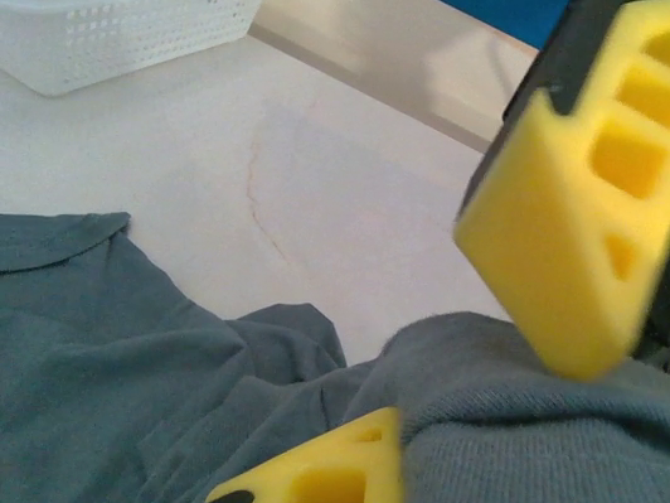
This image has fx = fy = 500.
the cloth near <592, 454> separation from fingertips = 0.045 metres
